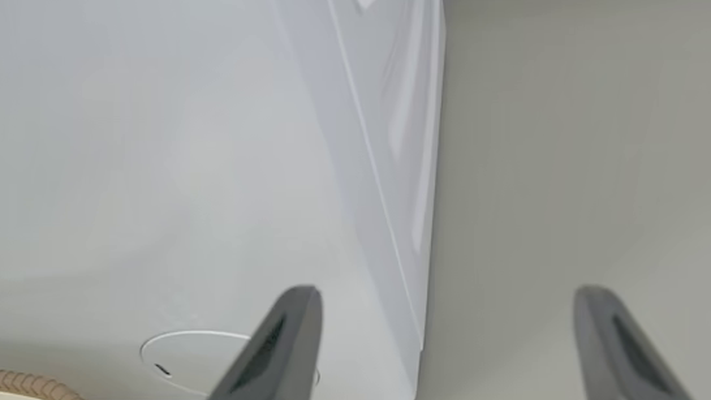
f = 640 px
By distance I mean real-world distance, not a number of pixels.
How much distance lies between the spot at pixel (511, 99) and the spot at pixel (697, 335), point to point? 32.4 cm or so.
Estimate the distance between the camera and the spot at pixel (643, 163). Approximately 58.9 cm.
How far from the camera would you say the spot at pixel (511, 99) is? Maybe 68.8 cm.
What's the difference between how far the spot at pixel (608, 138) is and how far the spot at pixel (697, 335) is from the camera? 15.7 cm, approximately.
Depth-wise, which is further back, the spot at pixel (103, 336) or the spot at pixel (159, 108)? It would be the spot at pixel (103, 336).
